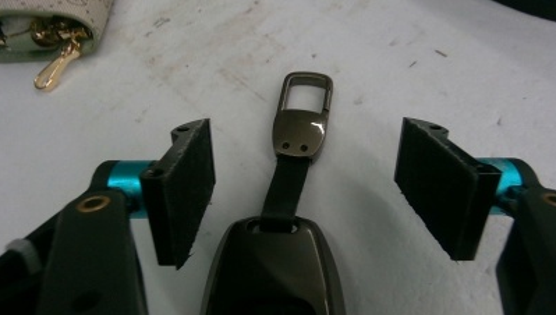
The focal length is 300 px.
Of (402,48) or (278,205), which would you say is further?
(402,48)

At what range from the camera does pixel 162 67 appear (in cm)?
14.1

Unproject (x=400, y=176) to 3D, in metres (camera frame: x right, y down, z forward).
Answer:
(0.040, 0.006, 0.098)

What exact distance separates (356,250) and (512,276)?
44 millimetres

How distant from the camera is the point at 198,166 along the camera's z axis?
3.38 inches

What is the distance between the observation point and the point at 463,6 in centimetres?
14.4

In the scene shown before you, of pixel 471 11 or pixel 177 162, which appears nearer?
pixel 177 162

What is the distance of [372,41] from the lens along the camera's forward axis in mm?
138

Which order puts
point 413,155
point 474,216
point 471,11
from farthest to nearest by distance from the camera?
1. point 471,11
2. point 413,155
3. point 474,216

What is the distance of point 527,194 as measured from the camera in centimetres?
6.3

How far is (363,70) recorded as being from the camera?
131 millimetres

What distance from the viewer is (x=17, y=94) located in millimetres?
141

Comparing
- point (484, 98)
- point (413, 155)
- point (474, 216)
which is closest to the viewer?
point (474, 216)

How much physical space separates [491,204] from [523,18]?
4.84 inches

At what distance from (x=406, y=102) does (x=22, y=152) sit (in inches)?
6.28

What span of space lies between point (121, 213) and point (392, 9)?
14.9cm

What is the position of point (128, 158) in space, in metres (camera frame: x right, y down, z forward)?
(-0.059, 0.000, 0.121)

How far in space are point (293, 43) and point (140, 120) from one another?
7.7 centimetres

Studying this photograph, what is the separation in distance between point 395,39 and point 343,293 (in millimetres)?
111

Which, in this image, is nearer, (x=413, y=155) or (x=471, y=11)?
(x=413, y=155)

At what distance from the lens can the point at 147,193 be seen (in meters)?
0.065

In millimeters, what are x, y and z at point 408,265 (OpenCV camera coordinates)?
(41, 34, 95)

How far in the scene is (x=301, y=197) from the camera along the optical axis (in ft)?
0.355
